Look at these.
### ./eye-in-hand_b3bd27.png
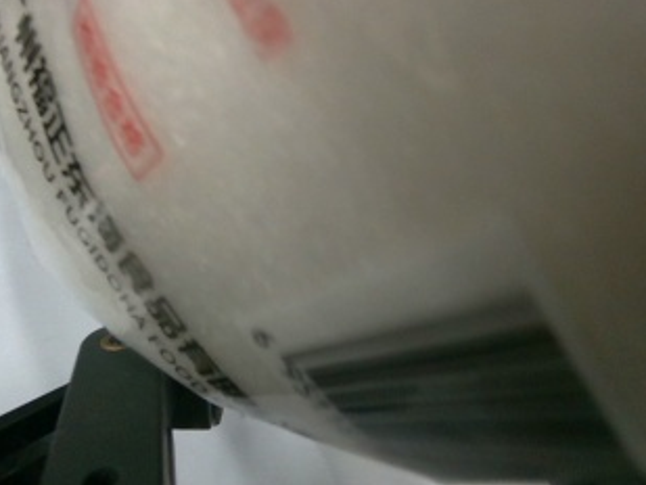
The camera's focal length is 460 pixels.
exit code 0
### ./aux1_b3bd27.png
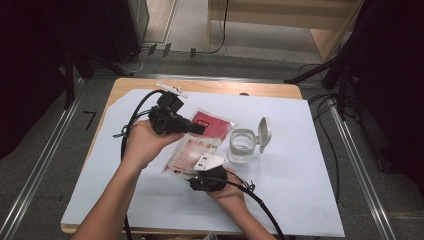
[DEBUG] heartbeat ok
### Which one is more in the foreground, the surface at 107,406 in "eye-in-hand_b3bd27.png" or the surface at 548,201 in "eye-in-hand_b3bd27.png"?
surface at 548,201 in "eye-in-hand_b3bd27.png"

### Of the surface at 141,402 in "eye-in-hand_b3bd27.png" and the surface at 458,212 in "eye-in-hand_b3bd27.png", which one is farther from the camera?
surface at 141,402 in "eye-in-hand_b3bd27.png"

